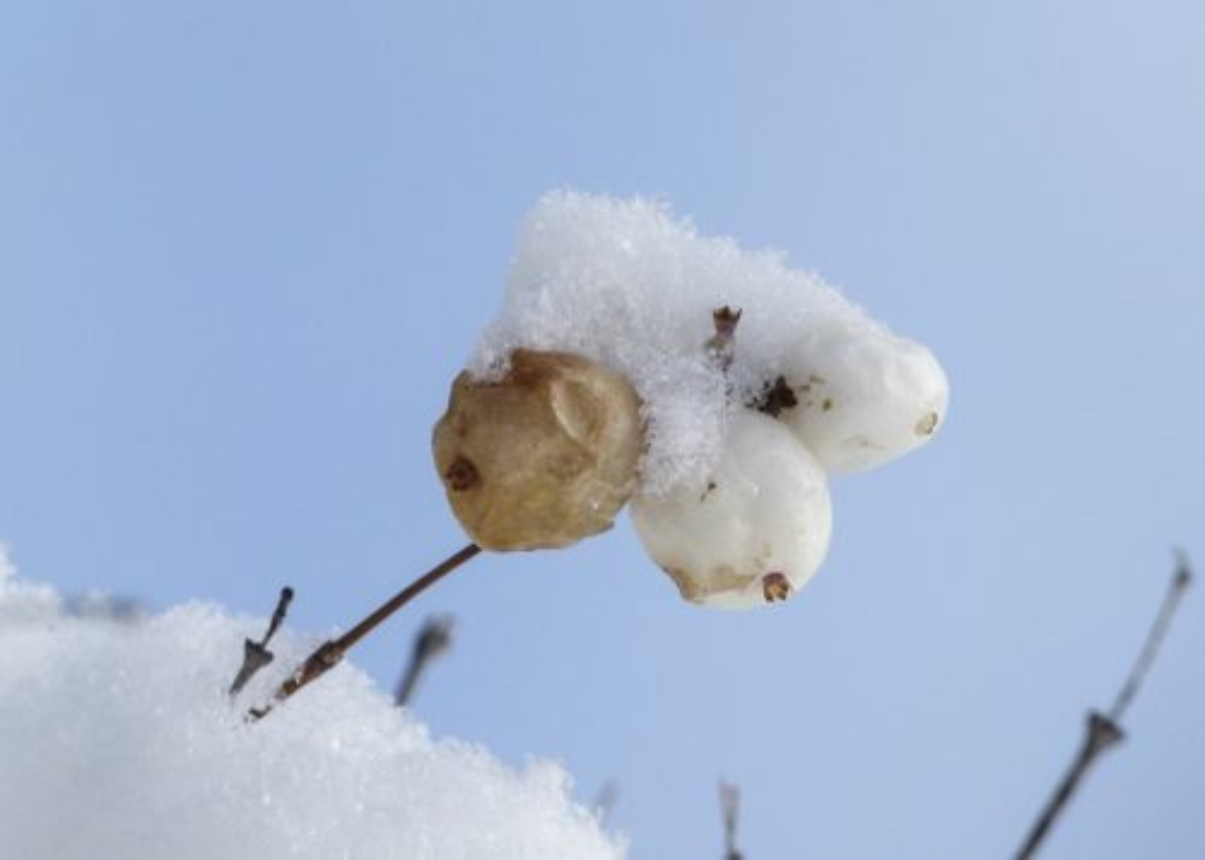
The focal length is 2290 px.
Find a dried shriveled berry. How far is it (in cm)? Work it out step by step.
Location: (538, 451)
Opposite edges: (449, 502), (635, 393)
Size in pixels = √((635 − 449)² + (502 − 393)²) = 216 px
Actual size ≈ 1.2 cm
Depth = focal length × actual size / size in pixels = 2290 × 1.2 / 216 = 12.7 cm
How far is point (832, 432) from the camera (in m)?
0.13
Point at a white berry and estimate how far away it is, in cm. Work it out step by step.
Location: (743, 521)
Opposite edges: (676, 581), (813, 458)
Size in pixels = √((813 − 676)² + (581 − 458)²) = 184 px
Actual size ≈ 1.0 cm
Depth = focal length × actual size / size in pixels = 2290 × 1.0 / 184 = 12.4 cm
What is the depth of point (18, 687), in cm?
13.2
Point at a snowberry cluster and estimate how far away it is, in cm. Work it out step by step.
Location: (676, 401)
Opposite edges: (463, 377), (936, 430)
Size in pixels = √((936 − 463)² + (430 − 377)²) = 476 px
Actual size ≈ 2.7 cm
Depth = focal length × actual size / size in pixels = 2290 × 2.7 / 476 = 13.0 cm
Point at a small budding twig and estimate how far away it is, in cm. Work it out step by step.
Location: (360, 632)
Opposite edges: (249, 719), (475, 545)
Size in pixels = √((475 − 249)² + (719 − 545)²) = 285 px
Actual size ≈ 1.6 cm
Depth = focal length × actual size / size in pixels = 2290 × 1.6 / 285 = 12.9 cm
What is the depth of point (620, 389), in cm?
12.8
